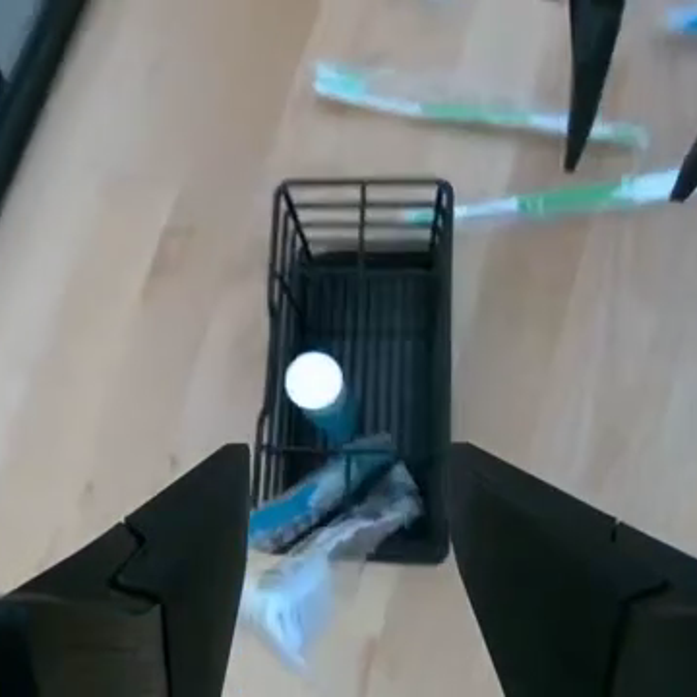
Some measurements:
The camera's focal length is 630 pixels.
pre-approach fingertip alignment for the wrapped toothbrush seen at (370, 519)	Right by 3 cm, down by 12 cm
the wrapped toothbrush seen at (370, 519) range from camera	30 cm
